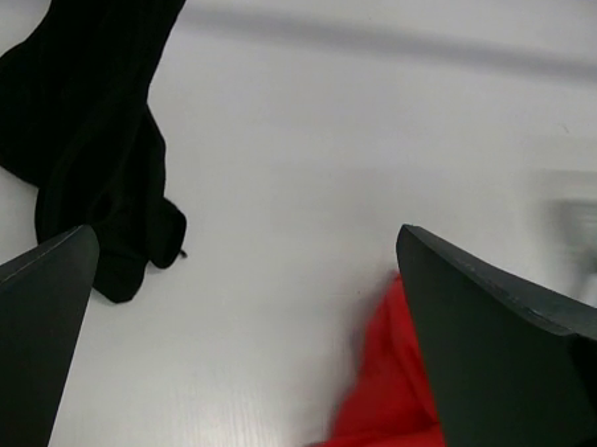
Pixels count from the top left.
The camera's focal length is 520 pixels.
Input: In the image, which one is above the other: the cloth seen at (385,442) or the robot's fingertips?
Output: the robot's fingertips
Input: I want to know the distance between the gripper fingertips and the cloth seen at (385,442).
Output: ~28.4 cm
